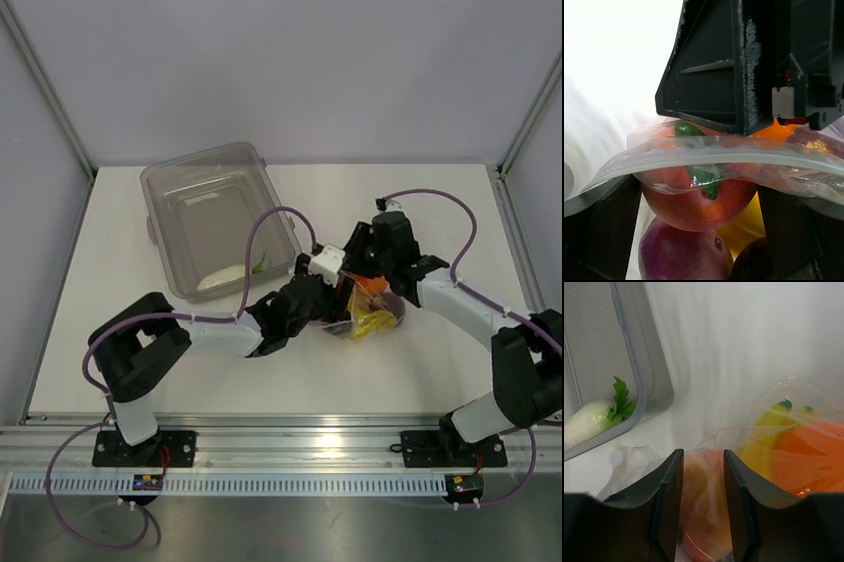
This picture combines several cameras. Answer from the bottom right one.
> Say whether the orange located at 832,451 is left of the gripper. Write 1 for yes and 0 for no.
0
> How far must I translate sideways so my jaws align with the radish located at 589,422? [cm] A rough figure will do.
left: 16 centimetres
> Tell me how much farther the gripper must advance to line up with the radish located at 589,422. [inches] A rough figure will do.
around 5 inches
